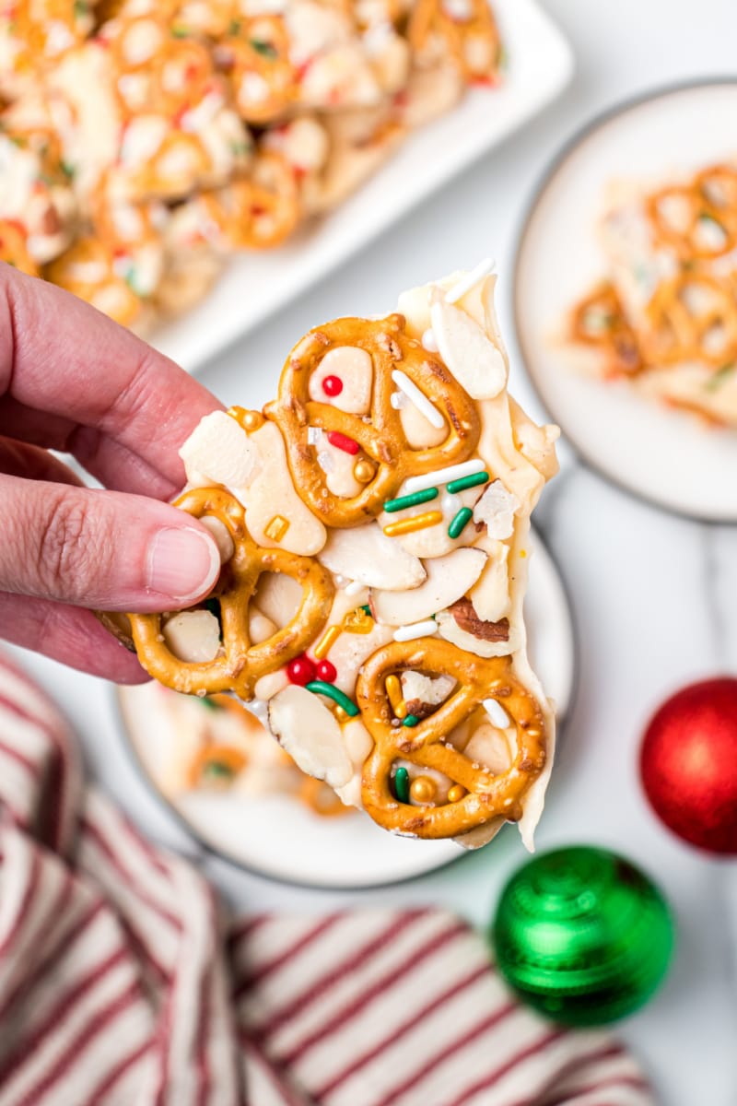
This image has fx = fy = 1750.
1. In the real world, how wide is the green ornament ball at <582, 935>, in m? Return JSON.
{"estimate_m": 0.055}
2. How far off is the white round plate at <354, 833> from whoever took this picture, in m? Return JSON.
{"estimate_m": 0.573}
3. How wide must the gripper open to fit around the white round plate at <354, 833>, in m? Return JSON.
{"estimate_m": 0.135}
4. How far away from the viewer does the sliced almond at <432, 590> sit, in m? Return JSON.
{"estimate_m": 0.396}
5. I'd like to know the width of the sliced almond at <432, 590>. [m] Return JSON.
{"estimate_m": 0.011}
